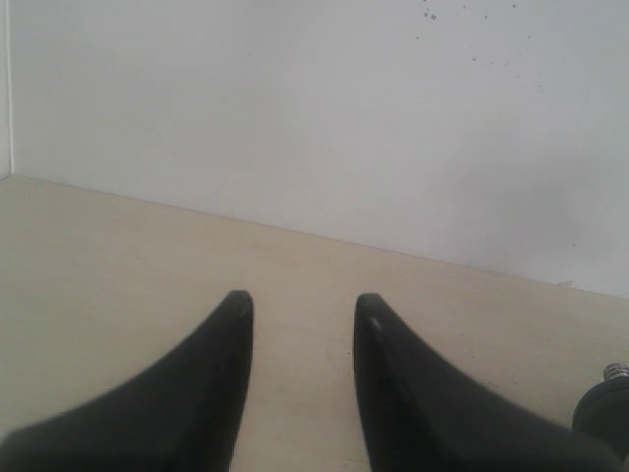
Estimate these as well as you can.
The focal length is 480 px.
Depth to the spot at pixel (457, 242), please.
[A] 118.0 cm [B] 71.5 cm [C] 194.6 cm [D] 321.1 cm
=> B
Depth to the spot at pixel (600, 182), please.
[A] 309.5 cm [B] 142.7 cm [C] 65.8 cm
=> C
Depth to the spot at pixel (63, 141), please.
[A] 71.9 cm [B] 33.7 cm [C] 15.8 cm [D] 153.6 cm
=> A
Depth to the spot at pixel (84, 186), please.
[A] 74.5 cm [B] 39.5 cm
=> A
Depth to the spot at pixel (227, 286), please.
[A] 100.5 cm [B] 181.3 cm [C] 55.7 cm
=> C
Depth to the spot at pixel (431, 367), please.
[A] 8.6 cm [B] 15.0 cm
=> A
